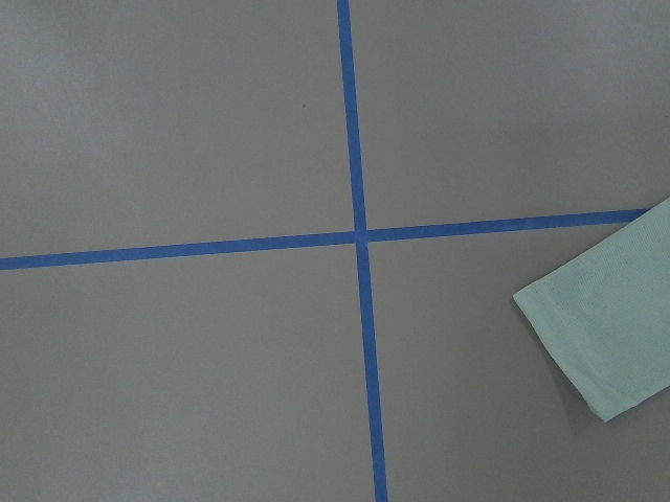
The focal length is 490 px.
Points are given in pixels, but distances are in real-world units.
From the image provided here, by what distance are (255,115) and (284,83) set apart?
0.119ft

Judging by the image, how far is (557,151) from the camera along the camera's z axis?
1.304 feet

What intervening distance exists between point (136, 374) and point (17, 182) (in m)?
0.192

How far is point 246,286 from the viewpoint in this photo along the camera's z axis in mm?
399

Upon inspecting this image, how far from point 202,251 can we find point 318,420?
0.167 meters

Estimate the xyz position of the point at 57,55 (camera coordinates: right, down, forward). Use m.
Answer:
(-0.239, -0.170, 0.416)

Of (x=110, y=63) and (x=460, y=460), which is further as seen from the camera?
(x=110, y=63)

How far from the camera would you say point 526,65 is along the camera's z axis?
40.2 centimetres

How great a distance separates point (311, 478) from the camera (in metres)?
0.389

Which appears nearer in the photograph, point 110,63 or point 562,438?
point 562,438

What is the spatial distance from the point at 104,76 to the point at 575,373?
45.6 centimetres

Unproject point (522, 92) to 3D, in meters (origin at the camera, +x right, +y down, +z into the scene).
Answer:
(0.154, -0.133, 0.401)

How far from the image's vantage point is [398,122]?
1.322ft

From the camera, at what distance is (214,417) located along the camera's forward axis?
1.294 feet

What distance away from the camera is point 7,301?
40.5 cm

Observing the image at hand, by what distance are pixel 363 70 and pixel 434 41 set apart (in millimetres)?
64

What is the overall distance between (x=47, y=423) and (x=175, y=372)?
0.114 m

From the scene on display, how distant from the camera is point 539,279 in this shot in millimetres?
389

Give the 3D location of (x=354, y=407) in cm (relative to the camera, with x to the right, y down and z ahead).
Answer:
(1.5, 12.3, 39.1)

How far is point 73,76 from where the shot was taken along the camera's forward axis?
41.4 centimetres
